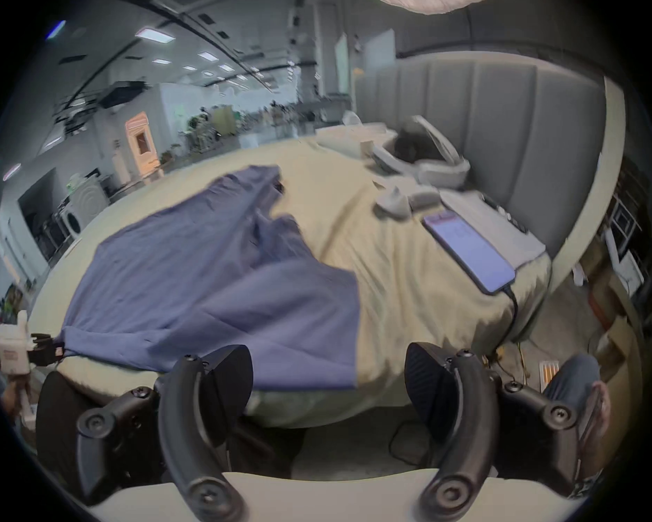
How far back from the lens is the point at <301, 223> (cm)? 30.3 centimeters
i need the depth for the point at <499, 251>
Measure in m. 0.227 meters
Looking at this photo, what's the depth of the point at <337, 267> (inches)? 9.0 inches
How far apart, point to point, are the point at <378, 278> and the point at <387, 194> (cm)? 16.0 centimeters
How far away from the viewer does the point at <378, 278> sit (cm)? 21.5 centimeters
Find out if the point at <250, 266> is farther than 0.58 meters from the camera No
